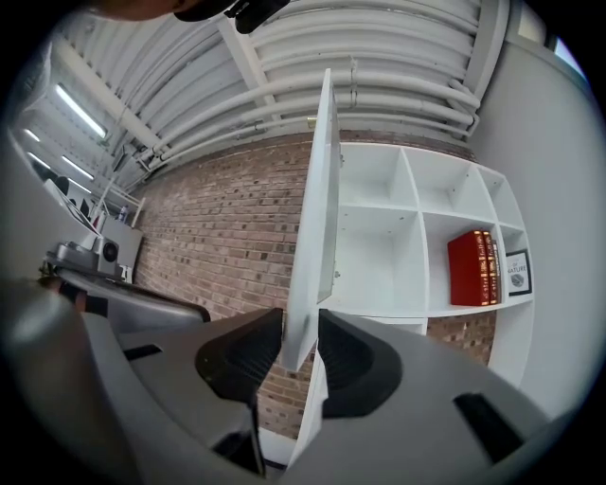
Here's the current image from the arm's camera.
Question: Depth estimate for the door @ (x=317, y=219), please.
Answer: 12.3 cm

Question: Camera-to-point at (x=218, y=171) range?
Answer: 119.0 cm

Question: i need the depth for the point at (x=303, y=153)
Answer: 100.6 cm

